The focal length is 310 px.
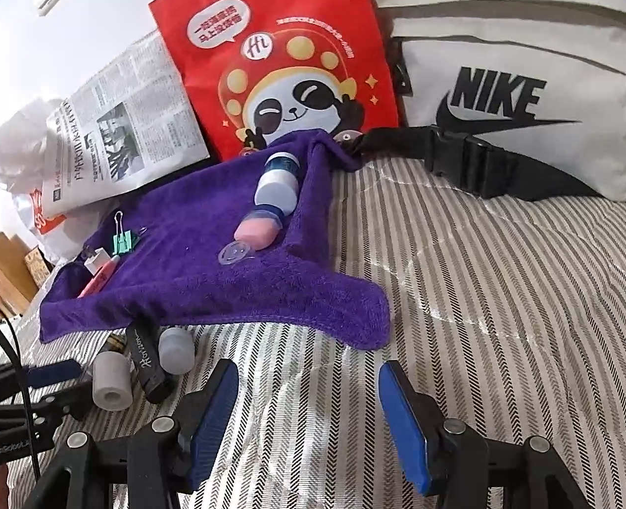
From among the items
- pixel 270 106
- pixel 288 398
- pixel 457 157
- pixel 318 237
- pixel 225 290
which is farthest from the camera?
pixel 270 106

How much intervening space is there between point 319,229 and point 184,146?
0.826 ft

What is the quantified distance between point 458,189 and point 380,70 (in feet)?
0.50

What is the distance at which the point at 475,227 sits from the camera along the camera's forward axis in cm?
19.1

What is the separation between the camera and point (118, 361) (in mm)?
164

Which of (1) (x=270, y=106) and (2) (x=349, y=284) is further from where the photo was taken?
(1) (x=270, y=106)

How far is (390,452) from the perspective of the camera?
0.10 metres

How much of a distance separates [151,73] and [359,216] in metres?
0.31

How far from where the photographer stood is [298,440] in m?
0.12

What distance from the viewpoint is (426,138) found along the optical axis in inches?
9.67

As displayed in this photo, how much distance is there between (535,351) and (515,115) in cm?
19.5

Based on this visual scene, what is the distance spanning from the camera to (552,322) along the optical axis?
0.391 ft

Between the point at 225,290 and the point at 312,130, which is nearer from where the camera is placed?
the point at 225,290

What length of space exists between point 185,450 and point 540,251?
20.9 cm

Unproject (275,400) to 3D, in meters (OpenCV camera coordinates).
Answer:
(-0.018, 0.072, 0.137)

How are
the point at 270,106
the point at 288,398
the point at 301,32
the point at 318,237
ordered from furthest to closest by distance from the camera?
the point at 270,106 → the point at 301,32 → the point at 318,237 → the point at 288,398

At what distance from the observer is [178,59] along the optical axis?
279 mm

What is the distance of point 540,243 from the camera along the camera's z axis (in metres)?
0.16

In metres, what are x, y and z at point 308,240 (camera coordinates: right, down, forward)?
(-0.003, -0.008, 0.176)

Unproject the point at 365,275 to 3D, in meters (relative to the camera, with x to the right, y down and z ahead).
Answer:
(0.032, 0.013, 0.186)

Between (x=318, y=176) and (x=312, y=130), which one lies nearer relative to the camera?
(x=318, y=176)

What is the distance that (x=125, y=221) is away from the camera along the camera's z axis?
1.262 feet

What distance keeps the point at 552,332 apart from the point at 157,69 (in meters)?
0.44
